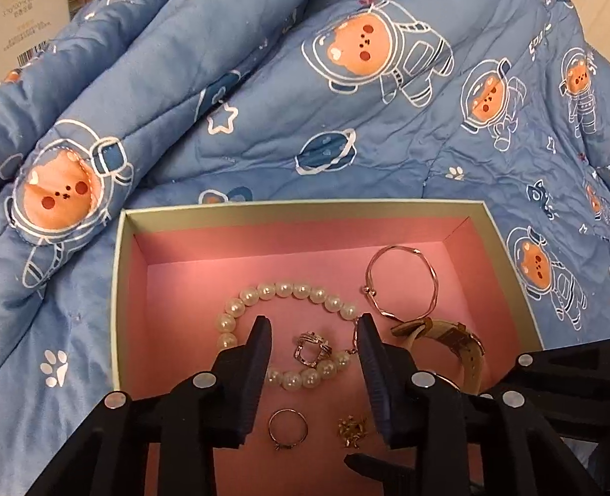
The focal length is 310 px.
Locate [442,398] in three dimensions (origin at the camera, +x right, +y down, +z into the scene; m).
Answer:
(0.035, 0.039, 0.067)

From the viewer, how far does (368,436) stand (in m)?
0.133

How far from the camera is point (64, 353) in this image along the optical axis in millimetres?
112

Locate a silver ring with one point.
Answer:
(312,350)

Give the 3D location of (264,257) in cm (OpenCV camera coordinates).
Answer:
(-2.2, 0.5, 17.0)

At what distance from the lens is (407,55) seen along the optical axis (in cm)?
17.0

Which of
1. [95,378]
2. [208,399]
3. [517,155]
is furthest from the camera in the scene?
[517,155]

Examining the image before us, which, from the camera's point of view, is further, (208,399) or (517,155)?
(517,155)

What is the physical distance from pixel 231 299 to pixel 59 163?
0.116 m

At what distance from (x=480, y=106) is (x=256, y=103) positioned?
7.96 inches

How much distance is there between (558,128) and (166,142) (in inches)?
17.73

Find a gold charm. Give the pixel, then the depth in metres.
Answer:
(352, 430), 0.133 metres

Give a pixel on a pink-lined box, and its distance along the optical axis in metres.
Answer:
[306,208], 0.139 metres

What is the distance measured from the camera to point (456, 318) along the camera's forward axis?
0.588ft

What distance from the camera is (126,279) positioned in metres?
0.109

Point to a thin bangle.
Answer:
[401,282]

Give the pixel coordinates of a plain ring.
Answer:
(287, 427)

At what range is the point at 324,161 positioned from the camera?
0.218m

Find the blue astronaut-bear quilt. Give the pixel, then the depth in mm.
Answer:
(366, 57), 168 mm

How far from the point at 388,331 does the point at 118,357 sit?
0.136m

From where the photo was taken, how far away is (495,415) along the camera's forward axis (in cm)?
6.2

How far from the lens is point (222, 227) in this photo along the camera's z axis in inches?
5.42

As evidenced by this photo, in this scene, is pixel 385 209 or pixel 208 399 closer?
pixel 208 399
